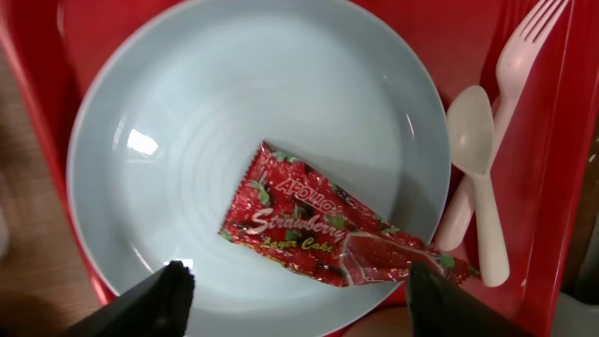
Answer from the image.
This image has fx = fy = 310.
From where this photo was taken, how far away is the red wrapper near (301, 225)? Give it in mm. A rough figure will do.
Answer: The distance between the camera and the red wrapper near (301, 225) comes out to 165 millimeters.
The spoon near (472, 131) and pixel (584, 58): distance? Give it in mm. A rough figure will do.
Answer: The distance separating the spoon near (472, 131) and pixel (584, 58) is roughly 86 millimeters.
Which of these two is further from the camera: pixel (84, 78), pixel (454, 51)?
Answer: Of pixel (84, 78) and pixel (454, 51), the one sitting further away is pixel (454, 51).
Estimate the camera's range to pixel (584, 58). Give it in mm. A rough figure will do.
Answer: Seen from the camera, pixel (584, 58) lies at a depth of 180 millimeters.
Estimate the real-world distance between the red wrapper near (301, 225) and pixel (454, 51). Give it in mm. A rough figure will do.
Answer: The real-world distance between the red wrapper near (301, 225) and pixel (454, 51) is approximately 130 millimeters.
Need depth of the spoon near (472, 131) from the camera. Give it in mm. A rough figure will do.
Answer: The spoon near (472, 131) is at a depth of 170 millimeters.
